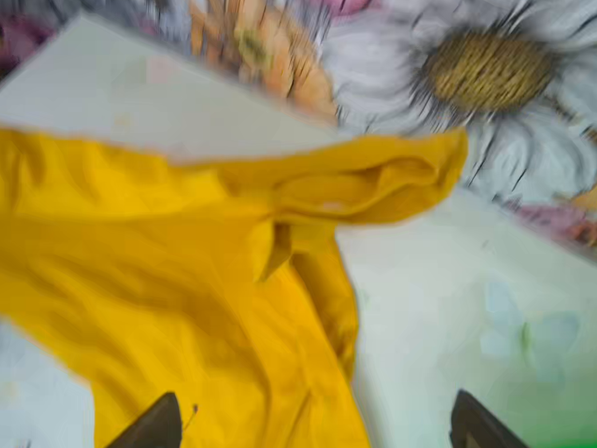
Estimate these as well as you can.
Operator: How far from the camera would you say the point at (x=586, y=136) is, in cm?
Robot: approximately 25.6 cm
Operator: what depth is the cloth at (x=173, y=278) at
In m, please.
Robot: approximately 0.348 m
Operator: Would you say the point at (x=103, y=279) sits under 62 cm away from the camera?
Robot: yes
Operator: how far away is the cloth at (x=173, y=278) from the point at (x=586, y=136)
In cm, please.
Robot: approximately 43.2 cm
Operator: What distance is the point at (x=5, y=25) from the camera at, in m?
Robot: approximately 0.509 m
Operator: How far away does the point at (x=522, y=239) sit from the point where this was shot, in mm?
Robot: approximately 340 mm
